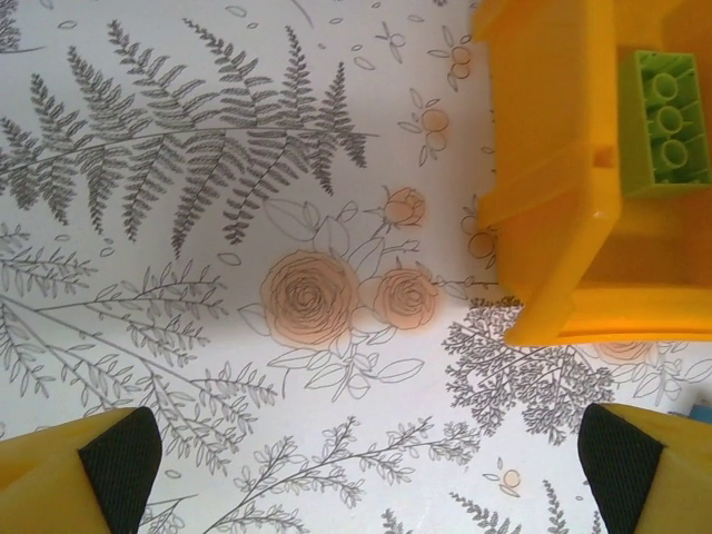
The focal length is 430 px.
**Question:** Would a rule saying the gripper must be to the left of the green brick at x=661, y=116, in the camera's view, be satisfied?
**Answer:** Yes

**Question:** Rotating the image by a full turn, which half holds the orange bin at x=602, y=266, right or left?
**Answer:** Right

**Question:** If we cropped this photo down to only its right half, would the green brick at x=661, y=116 still be in it?
**Answer:** Yes

